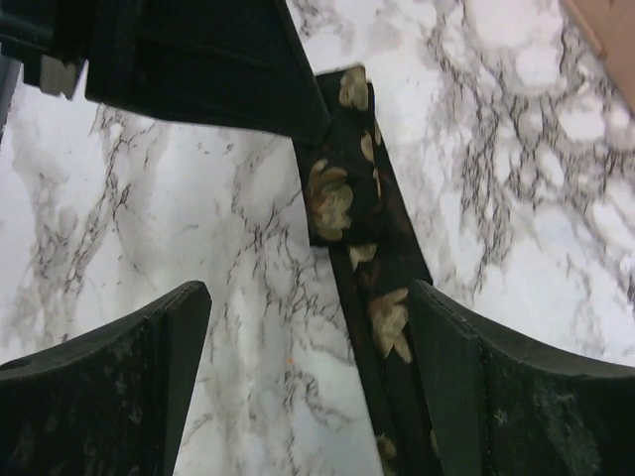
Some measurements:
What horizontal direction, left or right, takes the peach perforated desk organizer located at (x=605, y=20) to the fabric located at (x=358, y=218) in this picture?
left

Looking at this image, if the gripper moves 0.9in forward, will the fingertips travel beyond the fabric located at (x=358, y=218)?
no

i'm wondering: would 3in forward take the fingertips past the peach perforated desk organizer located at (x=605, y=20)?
no

